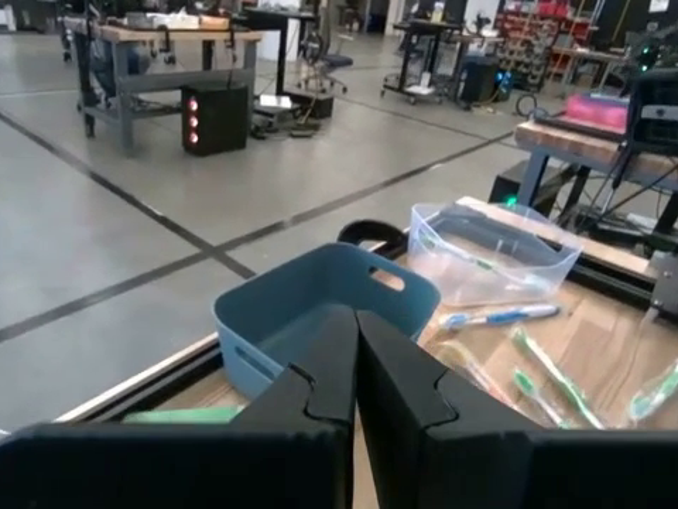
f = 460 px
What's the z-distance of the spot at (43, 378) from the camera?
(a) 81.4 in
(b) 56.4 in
(b) 56.4 in
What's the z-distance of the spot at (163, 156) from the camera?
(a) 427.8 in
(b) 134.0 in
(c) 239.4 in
(b) 134.0 in
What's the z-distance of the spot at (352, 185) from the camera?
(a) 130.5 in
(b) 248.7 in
(a) 130.5 in
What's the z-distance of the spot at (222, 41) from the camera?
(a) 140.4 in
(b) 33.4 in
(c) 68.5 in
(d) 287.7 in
(a) 140.4 in
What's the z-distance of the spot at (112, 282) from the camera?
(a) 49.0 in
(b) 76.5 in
(b) 76.5 in
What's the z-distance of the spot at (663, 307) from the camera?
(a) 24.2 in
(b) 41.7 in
(a) 24.2 in
